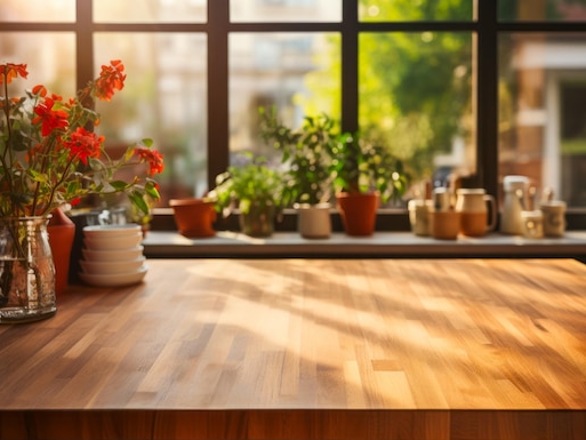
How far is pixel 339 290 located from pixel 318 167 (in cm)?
173

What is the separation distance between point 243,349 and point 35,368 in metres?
0.33

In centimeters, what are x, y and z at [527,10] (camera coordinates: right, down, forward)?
(385, -343, 1238)

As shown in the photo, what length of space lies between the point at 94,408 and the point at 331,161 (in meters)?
2.70

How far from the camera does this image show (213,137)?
3.80 m

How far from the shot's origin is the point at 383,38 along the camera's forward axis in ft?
39.1

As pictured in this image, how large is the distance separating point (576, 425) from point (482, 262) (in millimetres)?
1425

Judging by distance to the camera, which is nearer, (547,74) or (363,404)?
(363,404)

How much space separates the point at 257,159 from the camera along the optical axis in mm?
3558

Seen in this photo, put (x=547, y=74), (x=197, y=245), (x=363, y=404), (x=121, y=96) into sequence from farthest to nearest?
(x=547, y=74), (x=121, y=96), (x=197, y=245), (x=363, y=404)

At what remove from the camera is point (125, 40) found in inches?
485

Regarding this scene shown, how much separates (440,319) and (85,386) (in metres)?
0.74

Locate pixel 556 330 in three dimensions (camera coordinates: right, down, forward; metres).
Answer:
(0.49, 0.21, 1.41)

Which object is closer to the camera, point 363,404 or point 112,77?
point 363,404

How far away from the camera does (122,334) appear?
1.41m

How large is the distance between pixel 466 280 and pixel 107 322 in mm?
962

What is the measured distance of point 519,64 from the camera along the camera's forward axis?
41.9 ft

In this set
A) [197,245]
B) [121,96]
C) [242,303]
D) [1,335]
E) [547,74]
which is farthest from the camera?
[547,74]

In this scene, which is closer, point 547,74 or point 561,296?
point 561,296

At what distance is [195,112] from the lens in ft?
35.0

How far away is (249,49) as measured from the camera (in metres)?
11.0

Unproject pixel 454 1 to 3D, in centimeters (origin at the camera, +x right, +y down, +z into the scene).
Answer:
(229, -310, 1073)

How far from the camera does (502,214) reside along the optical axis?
140 inches
